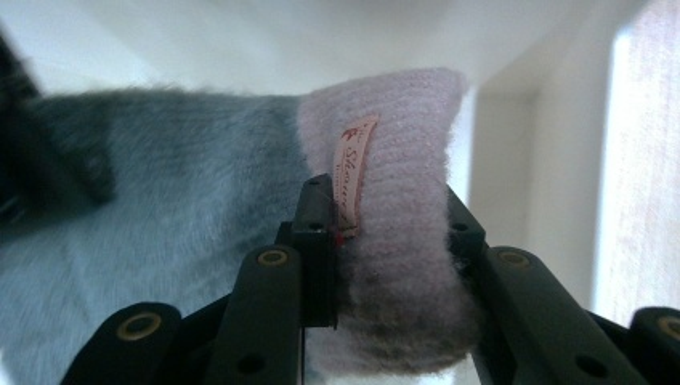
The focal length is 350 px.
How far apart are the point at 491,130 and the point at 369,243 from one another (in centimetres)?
13.1

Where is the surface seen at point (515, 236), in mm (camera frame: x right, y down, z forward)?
(88, 22, 174)

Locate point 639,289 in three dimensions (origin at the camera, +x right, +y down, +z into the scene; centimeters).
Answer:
(13.4, 4.3, 15.4)

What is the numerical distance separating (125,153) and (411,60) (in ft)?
0.490

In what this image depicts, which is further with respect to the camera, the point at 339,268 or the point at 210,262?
the point at 210,262

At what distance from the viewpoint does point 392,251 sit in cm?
7.4

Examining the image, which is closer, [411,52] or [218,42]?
[411,52]

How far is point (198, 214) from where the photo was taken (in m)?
0.115

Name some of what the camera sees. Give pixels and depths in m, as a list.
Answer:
- small sewn label (353,172): 0.084 m
- pale pink cuff (401,241): 0.074 m

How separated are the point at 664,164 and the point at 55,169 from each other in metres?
0.219

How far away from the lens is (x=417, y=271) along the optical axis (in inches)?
2.77

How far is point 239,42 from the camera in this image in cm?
23.3

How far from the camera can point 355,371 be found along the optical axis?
3.12 inches

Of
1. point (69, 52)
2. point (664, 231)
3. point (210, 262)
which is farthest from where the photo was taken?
point (69, 52)

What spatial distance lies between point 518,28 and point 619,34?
4.3 centimetres

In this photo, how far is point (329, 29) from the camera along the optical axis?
0.691 feet

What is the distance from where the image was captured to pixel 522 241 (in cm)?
17.3

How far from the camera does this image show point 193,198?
0.380ft
